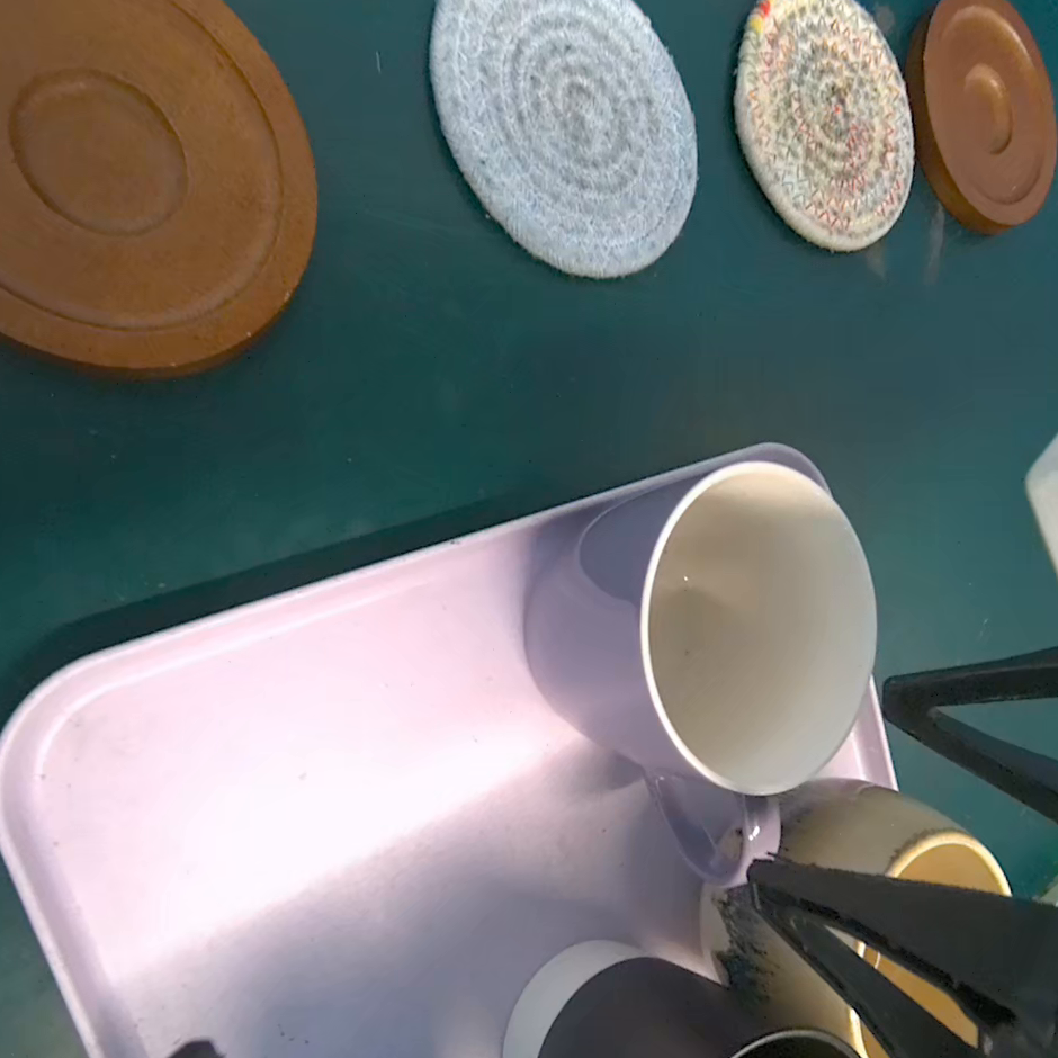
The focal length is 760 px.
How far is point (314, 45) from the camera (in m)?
0.234
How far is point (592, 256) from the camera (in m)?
0.277
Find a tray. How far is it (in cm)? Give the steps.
Position in the image: (311, 828)
Endpoints: (70, 1009), (663, 823)
Span in pixels = √((663 − 70)² + (1009 − 823)²) = 621 px
Real span ≈ 19.1 cm
Depth = focal length × real span ÷ span in pixels = 760 × 19.1 ÷ 621 = 23.4 cm
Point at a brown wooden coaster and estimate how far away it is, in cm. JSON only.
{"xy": [63, 116], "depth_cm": 19.8}
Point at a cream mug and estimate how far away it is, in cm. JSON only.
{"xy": [858, 828], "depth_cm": 25.9}
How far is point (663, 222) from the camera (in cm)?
29.2
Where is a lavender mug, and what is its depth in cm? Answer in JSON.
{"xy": [753, 575], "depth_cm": 26.0}
